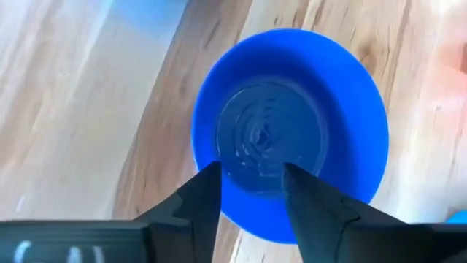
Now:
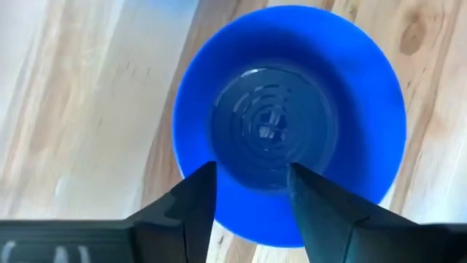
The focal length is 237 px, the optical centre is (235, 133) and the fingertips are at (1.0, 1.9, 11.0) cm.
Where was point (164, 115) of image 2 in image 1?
[140, 129]
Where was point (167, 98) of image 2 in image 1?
[144, 113]
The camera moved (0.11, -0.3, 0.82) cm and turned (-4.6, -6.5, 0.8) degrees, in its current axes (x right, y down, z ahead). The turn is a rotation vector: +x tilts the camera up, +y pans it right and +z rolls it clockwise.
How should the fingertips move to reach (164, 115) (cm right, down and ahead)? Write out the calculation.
Match in image 1: (140, 129)
Lens distortion: small
With the camera's turn undone = (140, 129) rotated by (4.6, 6.5, -0.8) degrees = (169, 111)
Parallax in x = 169 - 164 = 5 px, too small to triangulate
Depth by eye ≈ 15.3 cm
Right of the camera = (x - centre x) · depth / focal length = (164 - 235) · 15.3 / 237 = -4.6 cm
Down from the camera = (y - centre y) · depth / focal length = (115 - 133) · 15.3 / 237 = -1.2 cm
Offset = (right, down, depth) - fingertips = (-4.6, -1.2, 15.3) - (1.0, 1.9, 11.0) = (-5.6, -3.1, 4.3) cm
If I closed now, would that point be between the fingertips? no
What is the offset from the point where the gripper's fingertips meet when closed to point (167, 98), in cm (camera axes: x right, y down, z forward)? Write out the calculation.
Match in image 1: (144, 113)
Lens distortion: small
With the camera's turn undone = (144, 113) rotated by (4.6, 6.5, -0.8) degrees = (173, 96)
Parallax in x = 173 - 167 = 6 px, too small to triangulate
Depth by eye ≈ 15.3 cm
Right of the camera = (x - centre x) · depth / focal length = (167 - 235) · 15.3 / 237 = -4.4 cm
Down from the camera = (y - centre y) · depth / focal length = (98 - 133) · 15.3 / 237 = -2.3 cm
Offset = (right, down, depth) - fingertips = (-4.4, -2.3, 15.3) - (1.0, 1.9, 11.0) = (-5.4, -4.2, 4.3) cm
If I closed now, would that point be between the fingertips? no
